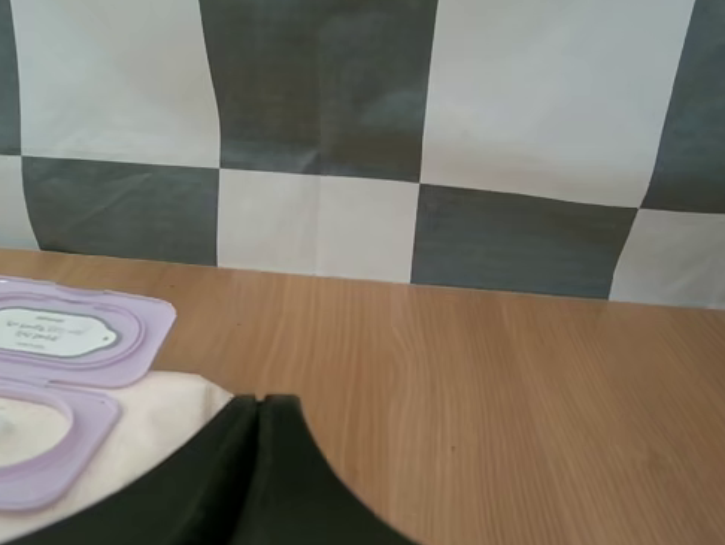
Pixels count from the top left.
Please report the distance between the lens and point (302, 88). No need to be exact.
Maybe 0.40 m.
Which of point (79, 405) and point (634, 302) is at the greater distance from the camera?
The farther one is point (634, 302).
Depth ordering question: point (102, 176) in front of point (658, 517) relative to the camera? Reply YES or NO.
NO
